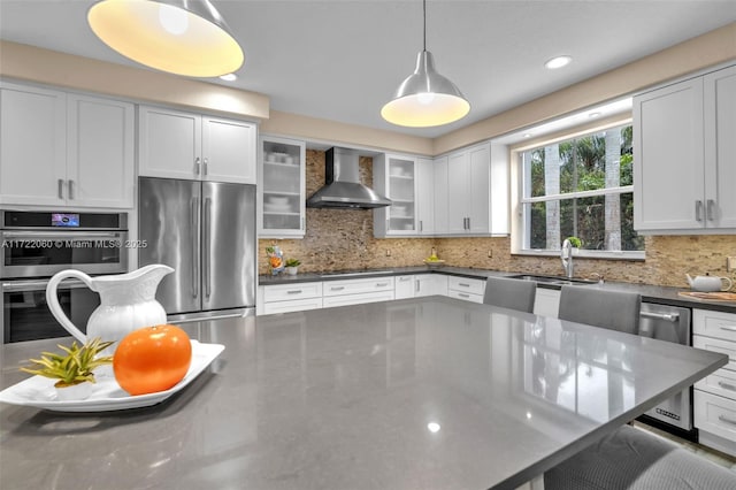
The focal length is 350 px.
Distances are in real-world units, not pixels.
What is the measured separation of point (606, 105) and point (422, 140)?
215 centimetres

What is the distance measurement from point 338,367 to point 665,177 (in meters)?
2.78

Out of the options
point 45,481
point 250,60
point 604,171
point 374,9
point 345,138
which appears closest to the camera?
point 45,481

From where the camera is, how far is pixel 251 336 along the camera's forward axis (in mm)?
1334

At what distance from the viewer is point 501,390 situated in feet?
2.72

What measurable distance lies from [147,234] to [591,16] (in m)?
3.33

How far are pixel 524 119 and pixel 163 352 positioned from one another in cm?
365

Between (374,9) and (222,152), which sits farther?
(222,152)

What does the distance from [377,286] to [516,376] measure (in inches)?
119

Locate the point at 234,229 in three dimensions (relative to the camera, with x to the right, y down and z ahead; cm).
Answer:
(-115, -13, 299)

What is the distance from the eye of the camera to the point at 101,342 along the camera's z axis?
86cm

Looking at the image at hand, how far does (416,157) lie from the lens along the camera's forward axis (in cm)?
459

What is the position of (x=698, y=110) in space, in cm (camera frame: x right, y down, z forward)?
(219, -89, 231)

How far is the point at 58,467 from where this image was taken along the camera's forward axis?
54 centimetres

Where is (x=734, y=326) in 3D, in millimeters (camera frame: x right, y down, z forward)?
(2071, 458, 1976)

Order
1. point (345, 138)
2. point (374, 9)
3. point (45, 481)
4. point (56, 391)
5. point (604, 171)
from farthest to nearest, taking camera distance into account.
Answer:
point (345, 138) → point (604, 171) → point (374, 9) → point (56, 391) → point (45, 481)

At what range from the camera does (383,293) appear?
396 cm

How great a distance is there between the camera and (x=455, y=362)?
3.36 ft

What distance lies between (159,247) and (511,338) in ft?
8.53

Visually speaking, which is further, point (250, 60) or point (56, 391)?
point (250, 60)

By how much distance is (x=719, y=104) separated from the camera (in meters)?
2.23

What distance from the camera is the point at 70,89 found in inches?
98.2
